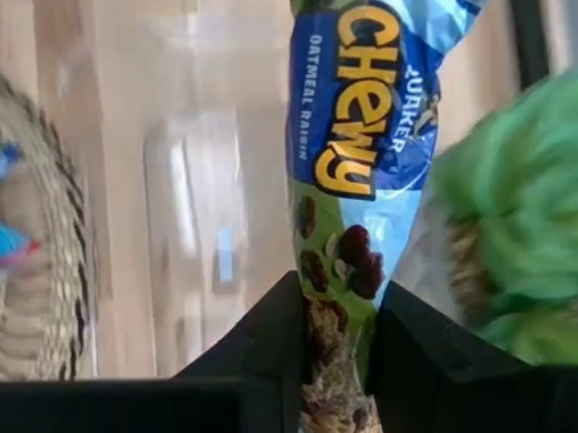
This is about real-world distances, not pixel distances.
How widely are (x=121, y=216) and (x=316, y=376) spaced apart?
26.0 cm

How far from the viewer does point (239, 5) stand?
0.326 metres

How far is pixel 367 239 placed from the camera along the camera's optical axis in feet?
0.268

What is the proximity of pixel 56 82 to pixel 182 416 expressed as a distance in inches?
13.58

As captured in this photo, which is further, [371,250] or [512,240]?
[512,240]

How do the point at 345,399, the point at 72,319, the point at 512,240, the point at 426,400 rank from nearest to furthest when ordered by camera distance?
the point at 426,400
the point at 345,399
the point at 512,240
the point at 72,319

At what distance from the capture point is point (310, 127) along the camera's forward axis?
7.9 cm

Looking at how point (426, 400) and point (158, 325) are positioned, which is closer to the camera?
point (426, 400)

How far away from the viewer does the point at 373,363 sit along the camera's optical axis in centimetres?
8.7

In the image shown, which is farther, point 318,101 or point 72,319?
point 72,319

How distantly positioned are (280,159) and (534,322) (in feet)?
0.658

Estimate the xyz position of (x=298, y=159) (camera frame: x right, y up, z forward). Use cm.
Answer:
(0.2, 1.1, 8.2)

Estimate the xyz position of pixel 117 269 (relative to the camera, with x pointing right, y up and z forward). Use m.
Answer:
(-0.124, -0.038, 0.311)

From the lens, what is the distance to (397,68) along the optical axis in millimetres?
74

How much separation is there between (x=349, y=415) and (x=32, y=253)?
28.5 centimetres

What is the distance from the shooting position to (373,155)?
0.078m

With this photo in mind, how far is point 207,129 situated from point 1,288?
0.606 ft

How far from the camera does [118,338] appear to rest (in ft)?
1.012

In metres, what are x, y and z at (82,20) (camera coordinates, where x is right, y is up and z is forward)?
(-0.155, 0.148, 0.320)

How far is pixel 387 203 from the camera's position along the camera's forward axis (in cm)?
8.1

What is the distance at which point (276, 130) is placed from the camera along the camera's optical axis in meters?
0.322

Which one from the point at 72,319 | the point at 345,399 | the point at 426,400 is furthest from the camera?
the point at 72,319

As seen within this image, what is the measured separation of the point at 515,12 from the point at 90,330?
402 millimetres
